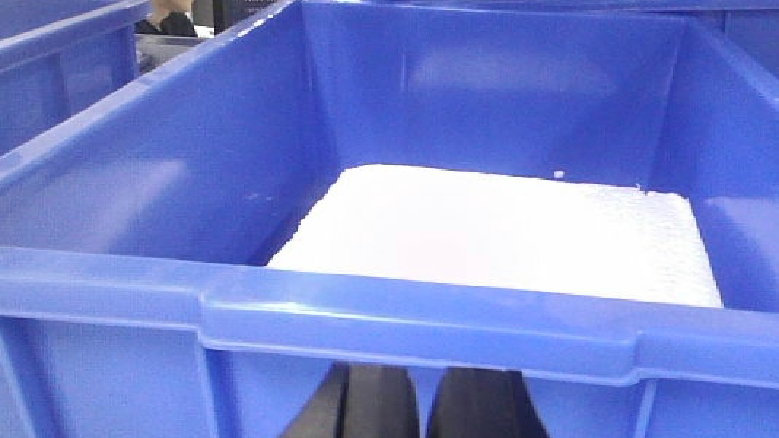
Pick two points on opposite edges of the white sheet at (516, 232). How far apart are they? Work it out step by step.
Real span ≈ 25.5 cm
Edge pixels: (308, 214), (705, 249)
Span in pixels = sqrt((705 - 308)^2 + (249 - 214)^2) = 399 px
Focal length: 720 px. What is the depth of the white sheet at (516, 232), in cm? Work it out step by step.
Distance from the camera = focal length * real span / span in pixels = 720 * 25.5 / 399 = 46.0 cm
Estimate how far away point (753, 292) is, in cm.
36.4
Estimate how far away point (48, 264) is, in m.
0.210
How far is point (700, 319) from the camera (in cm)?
19.4
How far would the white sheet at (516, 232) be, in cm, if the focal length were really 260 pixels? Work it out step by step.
Distance from the camera = focal length * real span / span in pixels = 260 * 25.5 / 399 = 16.6 cm
